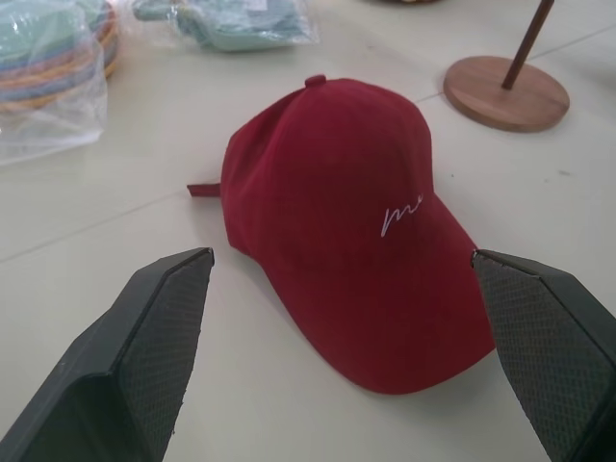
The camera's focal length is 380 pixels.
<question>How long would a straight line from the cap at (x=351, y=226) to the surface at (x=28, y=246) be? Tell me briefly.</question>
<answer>Roughly 24.8cm in a straight line.</answer>
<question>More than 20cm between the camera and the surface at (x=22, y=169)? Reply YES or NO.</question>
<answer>YES</answer>
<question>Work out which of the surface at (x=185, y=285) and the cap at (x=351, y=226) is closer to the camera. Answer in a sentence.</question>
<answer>It looks like the surface at (x=185, y=285) is nearer.</answer>
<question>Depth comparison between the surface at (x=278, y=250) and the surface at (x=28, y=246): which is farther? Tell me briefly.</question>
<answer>The surface at (x=28, y=246).</answer>
